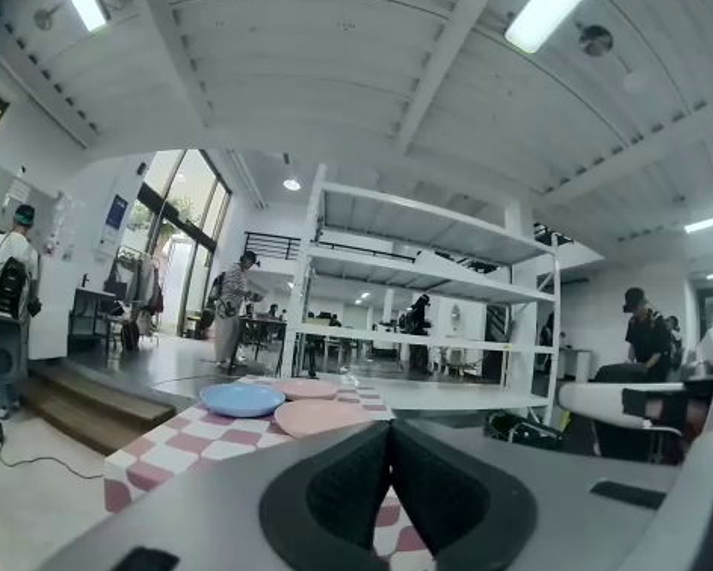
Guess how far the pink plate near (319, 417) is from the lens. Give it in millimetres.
About 565 millimetres.
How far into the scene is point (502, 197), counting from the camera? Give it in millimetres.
About 2198 millimetres.
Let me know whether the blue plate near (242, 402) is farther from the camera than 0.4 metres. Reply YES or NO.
YES.
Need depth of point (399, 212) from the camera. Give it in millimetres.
About 1549 millimetres.
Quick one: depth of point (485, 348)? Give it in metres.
About 1.306 metres.
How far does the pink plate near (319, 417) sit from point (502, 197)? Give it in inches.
About 108.2 inches.
